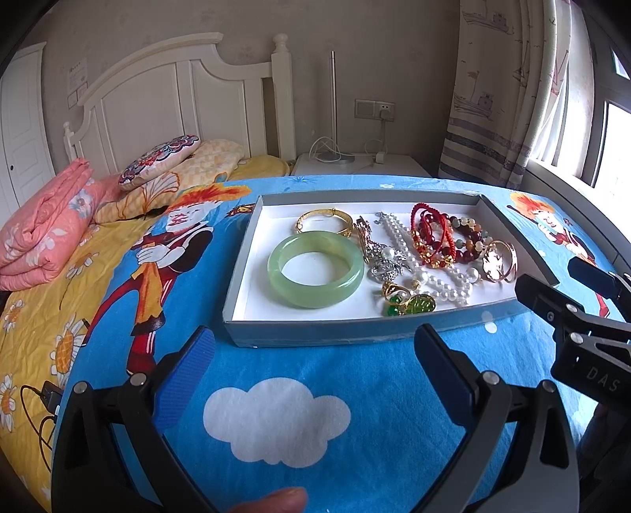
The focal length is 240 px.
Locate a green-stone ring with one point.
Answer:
(411,304)

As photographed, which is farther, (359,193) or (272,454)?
(359,193)

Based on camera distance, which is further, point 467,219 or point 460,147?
point 460,147

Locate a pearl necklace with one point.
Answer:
(402,238)

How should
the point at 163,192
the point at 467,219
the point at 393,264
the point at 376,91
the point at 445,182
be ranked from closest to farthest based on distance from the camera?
the point at 393,264 → the point at 467,219 → the point at 445,182 → the point at 163,192 → the point at 376,91

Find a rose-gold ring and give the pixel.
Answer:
(501, 260)

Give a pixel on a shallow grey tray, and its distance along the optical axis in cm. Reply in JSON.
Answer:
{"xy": [238, 276], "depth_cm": 17.6}

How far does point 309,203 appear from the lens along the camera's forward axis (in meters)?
0.275

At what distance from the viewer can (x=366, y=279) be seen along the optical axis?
0.201m

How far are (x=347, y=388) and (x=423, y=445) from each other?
62 millimetres

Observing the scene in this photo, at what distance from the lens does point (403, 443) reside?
4.05 inches

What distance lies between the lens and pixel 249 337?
14.7 centimetres

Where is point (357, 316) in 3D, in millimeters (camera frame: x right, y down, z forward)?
(32, 41, 173)

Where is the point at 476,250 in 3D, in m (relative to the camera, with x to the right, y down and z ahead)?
(0.163, -0.010, 0.205)

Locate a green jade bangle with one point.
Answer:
[315, 269]

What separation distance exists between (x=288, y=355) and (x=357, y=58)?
1.088m

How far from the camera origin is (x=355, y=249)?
0.201 m

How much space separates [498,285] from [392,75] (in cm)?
101.1

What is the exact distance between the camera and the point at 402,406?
0.397 ft

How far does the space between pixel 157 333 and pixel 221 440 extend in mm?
104

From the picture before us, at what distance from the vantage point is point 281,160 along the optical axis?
95.5 cm

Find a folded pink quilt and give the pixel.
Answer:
(43, 224)

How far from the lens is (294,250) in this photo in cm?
22.2
